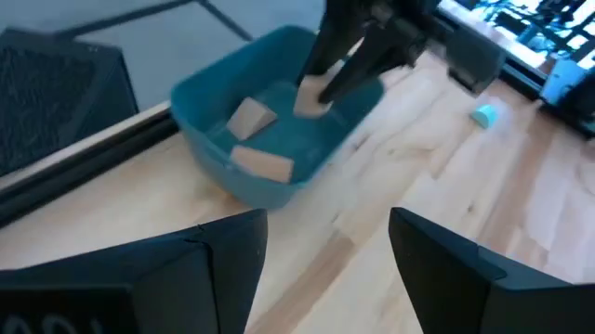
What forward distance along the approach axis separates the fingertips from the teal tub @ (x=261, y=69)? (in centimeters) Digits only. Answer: 28.2
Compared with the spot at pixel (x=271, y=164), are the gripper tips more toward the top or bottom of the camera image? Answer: bottom
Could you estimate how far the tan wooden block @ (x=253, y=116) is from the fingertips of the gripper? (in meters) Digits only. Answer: 0.249
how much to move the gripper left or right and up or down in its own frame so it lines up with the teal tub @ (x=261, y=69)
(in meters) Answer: 0.057 left, 0.046 up
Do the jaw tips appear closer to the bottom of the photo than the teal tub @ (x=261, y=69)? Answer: yes
